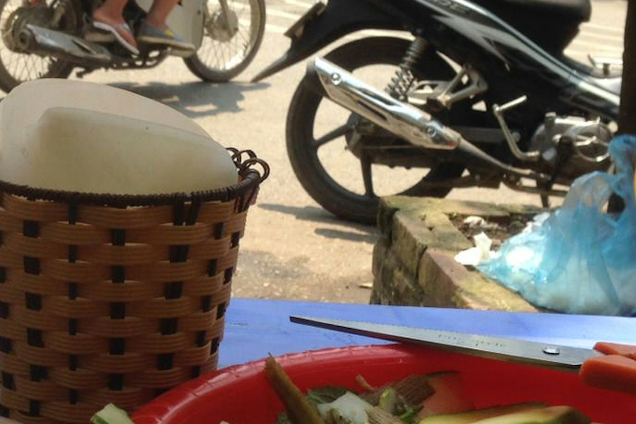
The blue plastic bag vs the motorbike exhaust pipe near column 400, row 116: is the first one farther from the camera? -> Nope
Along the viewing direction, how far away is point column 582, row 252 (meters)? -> Approx. 2.56 metres
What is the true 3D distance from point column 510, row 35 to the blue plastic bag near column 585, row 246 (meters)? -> Approx. 1.25 metres
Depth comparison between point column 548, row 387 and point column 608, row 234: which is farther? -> Point column 608, row 234
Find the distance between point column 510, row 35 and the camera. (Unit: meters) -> Approx. 3.72 metres
